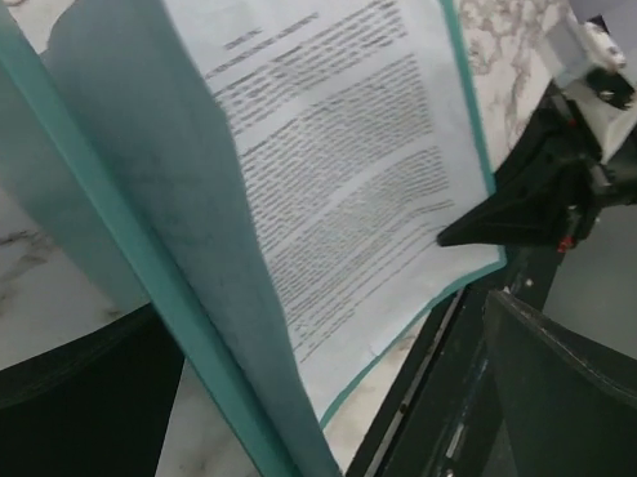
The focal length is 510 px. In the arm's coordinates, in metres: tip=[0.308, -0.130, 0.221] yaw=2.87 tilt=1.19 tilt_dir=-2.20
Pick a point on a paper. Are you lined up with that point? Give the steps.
Paper: at (312, 29)
Spot straight below the gripper: (128, 313)
Offset right in the picture ≈ 0.042 m
Offset up in the picture ≈ 0.144 m
Picture right, in the arm's axes = (cos(yaw), sin(yaw)) = (cos(2.87), sin(2.87)) = (-0.963, 0.268)
Picture up, in the arm's axes = (-sin(yaw), cos(yaw)) = (-0.268, -0.963)
Move = offset right × picture right + offset up × picture up = 0.042 × (-0.963, 0.268) + 0.144 × (-0.268, -0.963) = (-0.079, -0.127) m
Goal = tip + move = (0.308, -0.130) + (-0.079, -0.127) = (0.229, -0.257) m
Distance to move = √((-0.079)² + (-0.127)²) = 0.150 m
Lined up (within 0.02 m)? 0.150 ≥ 0.02, so no
